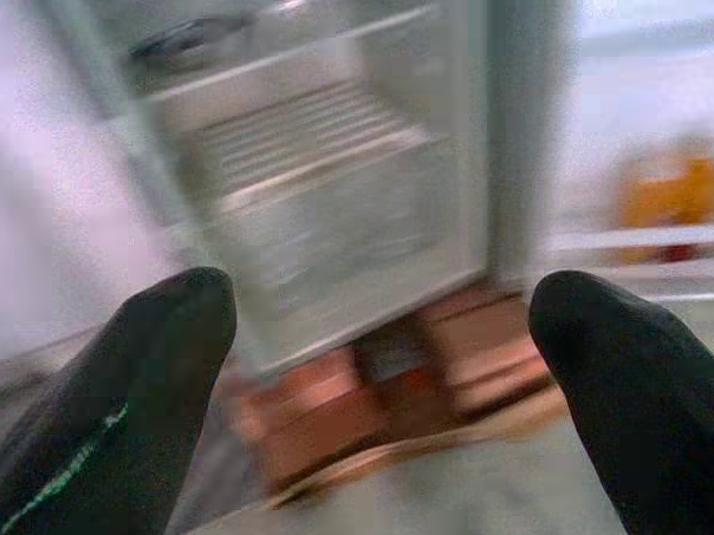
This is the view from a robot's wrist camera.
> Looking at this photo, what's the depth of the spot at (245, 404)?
79 centimetres
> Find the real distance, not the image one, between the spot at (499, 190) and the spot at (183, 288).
64 centimetres
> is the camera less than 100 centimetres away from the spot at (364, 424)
yep
